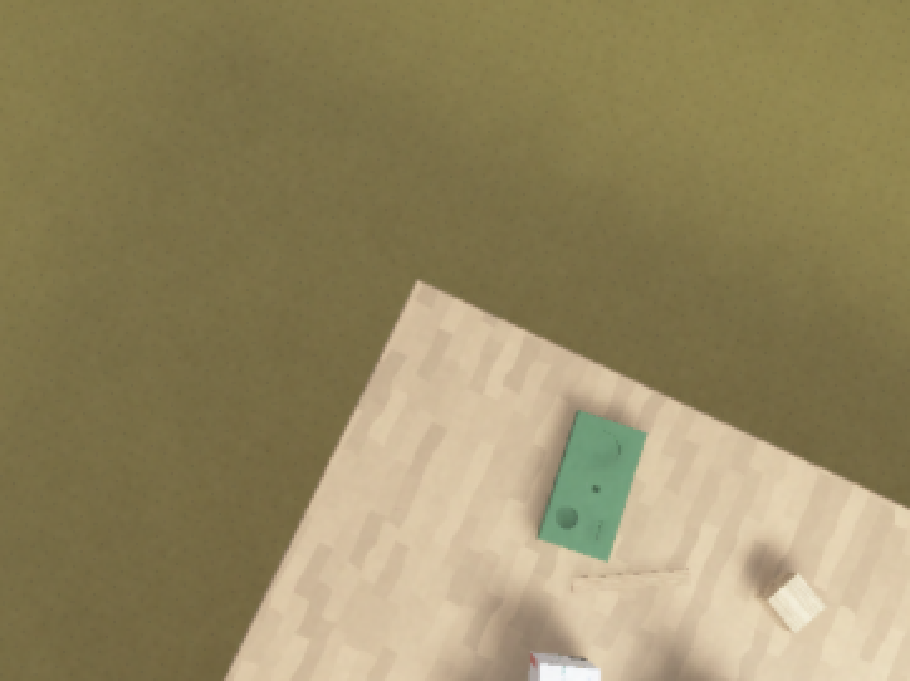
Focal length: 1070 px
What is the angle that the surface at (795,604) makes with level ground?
About 1 degree
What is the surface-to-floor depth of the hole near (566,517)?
About 0.7 cm
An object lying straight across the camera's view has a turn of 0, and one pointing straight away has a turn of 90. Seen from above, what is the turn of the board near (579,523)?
About 72 degrees
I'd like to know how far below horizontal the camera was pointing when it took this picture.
About 81 degrees
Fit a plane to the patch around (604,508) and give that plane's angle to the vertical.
About 89 degrees
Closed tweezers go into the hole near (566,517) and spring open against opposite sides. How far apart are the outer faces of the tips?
About 2.0 cm
